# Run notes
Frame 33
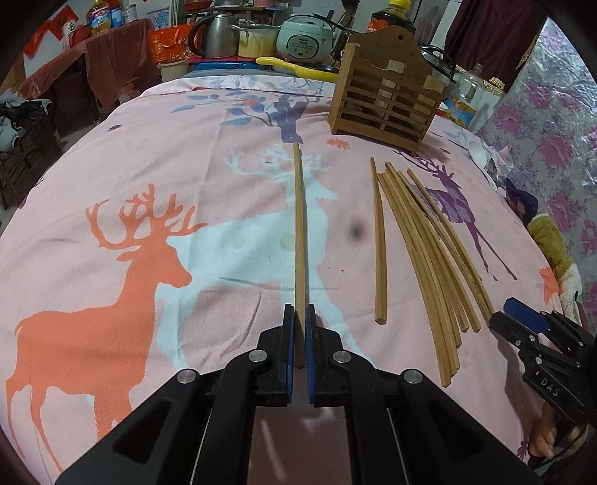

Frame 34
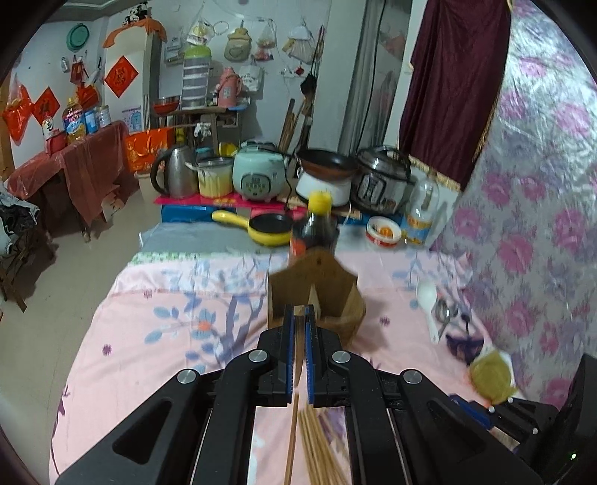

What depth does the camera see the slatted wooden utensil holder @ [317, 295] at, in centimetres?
approximately 37.1 cm
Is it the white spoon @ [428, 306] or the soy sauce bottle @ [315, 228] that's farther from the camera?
the white spoon
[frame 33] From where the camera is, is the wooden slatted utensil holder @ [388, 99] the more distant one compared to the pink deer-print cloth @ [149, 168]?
yes
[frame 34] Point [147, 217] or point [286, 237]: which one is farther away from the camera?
point [147, 217]
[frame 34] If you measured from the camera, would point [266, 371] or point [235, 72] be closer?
point [266, 371]
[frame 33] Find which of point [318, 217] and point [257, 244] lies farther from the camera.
point [318, 217]
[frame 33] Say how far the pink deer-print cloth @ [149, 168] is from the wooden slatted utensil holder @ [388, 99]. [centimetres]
approximately 30.0 cm
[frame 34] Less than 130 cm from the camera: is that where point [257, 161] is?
yes
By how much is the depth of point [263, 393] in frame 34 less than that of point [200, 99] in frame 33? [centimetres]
23.6 cm
